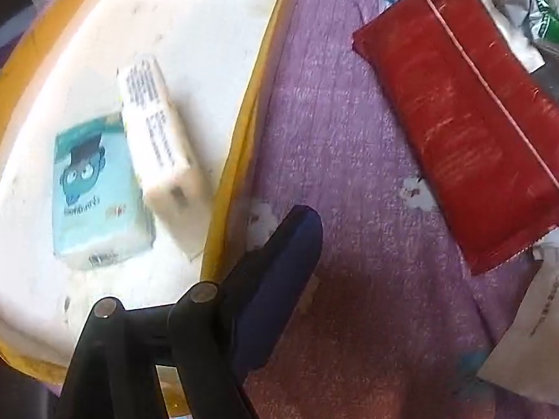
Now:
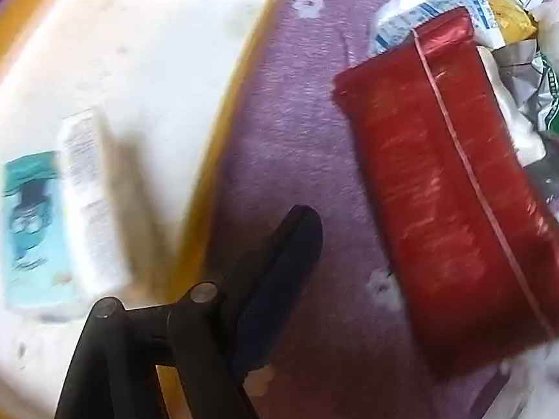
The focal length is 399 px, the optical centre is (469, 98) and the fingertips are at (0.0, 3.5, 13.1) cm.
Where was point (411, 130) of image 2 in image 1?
[423, 52]
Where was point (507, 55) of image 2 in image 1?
out of view
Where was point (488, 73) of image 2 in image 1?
[484, 4]
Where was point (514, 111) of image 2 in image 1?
[511, 31]
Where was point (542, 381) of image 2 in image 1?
out of view
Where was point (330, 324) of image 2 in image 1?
[369, 232]
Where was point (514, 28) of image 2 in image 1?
out of view
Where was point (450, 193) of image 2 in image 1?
[464, 97]
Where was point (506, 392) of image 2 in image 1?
[541, 273]
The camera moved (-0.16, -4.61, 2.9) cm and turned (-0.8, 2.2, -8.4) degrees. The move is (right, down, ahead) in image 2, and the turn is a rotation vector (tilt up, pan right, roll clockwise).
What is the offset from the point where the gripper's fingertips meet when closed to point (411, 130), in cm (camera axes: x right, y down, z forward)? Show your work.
In image 1: (423, 52)
Lens distortion: small
Corrected for the turn = (423, 52) rotated by (0.8, -2.2, 8.4) degrees = (415, 39)
Disparity in y = 39 - 130 = -91 px
Pixels from centre = 39 - 98 = -59 px
Depth = (focal length * move down - pixels from centre * move ahead) / disparity = (399 * (-4.61) - (-59) * 2.9) / (-91) = (-1839.39 - (-171.1)) / (-91) = -1668.29 / (-91) = 18.3 cm
Right of the camera = (x - centre x) * depth / focal length = (411 - 469) * 18.3 / 399 = -2.7 cm
Down from the camera = (y - centre y) * depth / focal length = (130 - 98) * 18.3 / 399 = 1.5 cm
From the fingertips = (right, down, depth) - fingertips = (-2.7, 1.5, 18.3) - (0.0, 3.5, 13.1) = (-2.7, -2.0, 5.2) cm
Would the fingertips close on that exact spot? no
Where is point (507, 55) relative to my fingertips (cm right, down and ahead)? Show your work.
In image 1: out of view, so can't triangulate
Estimated depth: about 21.7 cm
Right of the camera = (x - centre x) * depth / focal length = (507 - 469) * 21.7 / 399 = 2.1 cm
Down from the camera = (y - centre y) * depth / focal length = (55 - 98) * 21.7 / 399 = -2.3 cm
From the fingertips = (right, down, depth) - fingertips = (2.1, -2.3, 21.7) - (0.0, 3.5, 13.1) = (2.1, -5.8, 8.6) cm
Would the fingertips close on that exact spot? no
